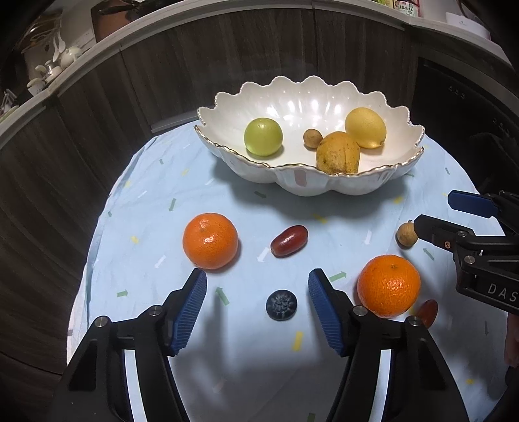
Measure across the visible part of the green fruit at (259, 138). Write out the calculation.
True span ≈ 4.7 cm
Endpoints: (243, 138), (283, 138)
Span in the image = 283 - 243 = 40 px
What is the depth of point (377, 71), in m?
0.449
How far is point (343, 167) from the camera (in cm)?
17.6
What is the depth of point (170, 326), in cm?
6.5
